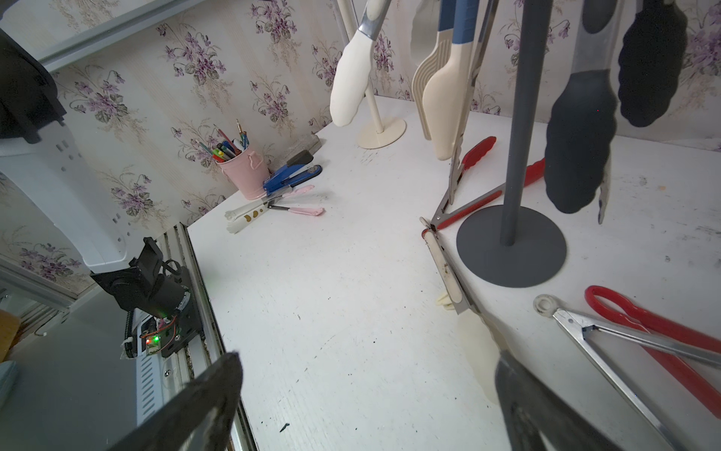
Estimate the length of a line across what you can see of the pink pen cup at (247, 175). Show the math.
Real span: about 9.0 cm
Edge pixels: (233, 183), (266, 165)
Span in the image = sqrt((266 - 233)^2 + (183 - 165)^2) = 38 px
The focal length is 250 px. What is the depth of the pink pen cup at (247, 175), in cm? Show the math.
Distance from the camera = focal length * real span / span in the image = 250 * 9.0 / 38 = 59.2 cm
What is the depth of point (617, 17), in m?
0.130
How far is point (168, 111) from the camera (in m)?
0.626
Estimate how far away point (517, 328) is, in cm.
30.0
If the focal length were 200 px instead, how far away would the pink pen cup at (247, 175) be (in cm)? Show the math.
Distance from the camera = focal length * real span / span in the image = 200 * 9.0 / 38 = 47.4 cm
